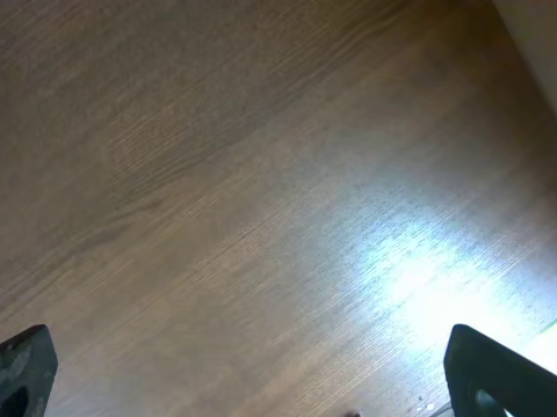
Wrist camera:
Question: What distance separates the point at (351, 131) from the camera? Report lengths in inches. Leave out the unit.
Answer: 14.8

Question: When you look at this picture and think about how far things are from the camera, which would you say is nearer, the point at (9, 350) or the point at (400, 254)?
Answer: point at (9, 350)

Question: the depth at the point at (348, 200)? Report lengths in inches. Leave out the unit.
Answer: 15.2

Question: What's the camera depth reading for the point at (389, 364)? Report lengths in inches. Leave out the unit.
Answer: 16.7

